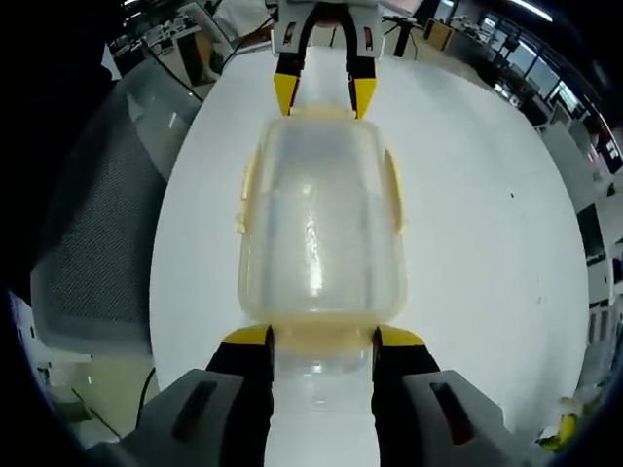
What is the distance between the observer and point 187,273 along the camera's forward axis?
7.78 inches

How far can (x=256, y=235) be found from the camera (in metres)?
0.175

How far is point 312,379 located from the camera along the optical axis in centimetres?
16.9

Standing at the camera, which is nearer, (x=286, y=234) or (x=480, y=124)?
(x=286, y=234)

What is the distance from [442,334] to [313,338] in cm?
16.6

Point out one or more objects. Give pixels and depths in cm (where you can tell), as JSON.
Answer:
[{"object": "white tabletop", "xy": [467, 195], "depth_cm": 24.6}, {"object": "grey mesh chair", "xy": [97, 233]}, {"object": "container", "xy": [319, 233]}]

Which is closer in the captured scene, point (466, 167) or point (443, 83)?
point (466, 167)

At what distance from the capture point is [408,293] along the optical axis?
0.655 ft

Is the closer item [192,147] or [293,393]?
[293,393]

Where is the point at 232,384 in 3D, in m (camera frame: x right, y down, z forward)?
(-0.029, 0.050, 0.052)

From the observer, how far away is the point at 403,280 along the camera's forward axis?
0.201 meters

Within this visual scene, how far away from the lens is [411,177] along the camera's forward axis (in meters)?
0.248

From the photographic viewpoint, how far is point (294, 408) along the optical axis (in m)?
0.157

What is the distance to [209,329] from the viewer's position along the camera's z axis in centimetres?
18.0

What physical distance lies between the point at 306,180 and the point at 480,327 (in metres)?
0.278

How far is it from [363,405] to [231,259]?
0.698 feet

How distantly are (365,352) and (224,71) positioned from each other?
62.2 cm

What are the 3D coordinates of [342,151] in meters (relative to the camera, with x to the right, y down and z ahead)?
(0.024, -0.089, 0.200)
